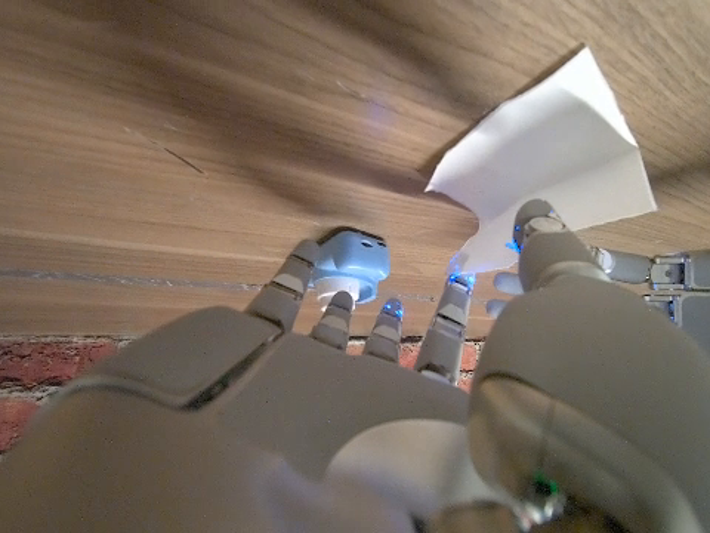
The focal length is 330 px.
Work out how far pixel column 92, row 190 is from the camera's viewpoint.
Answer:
roughly 8.4 inches
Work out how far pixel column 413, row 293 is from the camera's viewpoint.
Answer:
roughly 16.5 inches
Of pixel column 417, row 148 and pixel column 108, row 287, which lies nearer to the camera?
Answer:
pixel column 417, row 148
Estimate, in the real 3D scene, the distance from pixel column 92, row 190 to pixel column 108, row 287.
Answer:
roughly 7.1 inches
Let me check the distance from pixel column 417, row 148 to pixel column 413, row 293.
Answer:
roughly 10.4 inches
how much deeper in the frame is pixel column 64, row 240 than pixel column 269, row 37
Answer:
roughly 5.6 inches
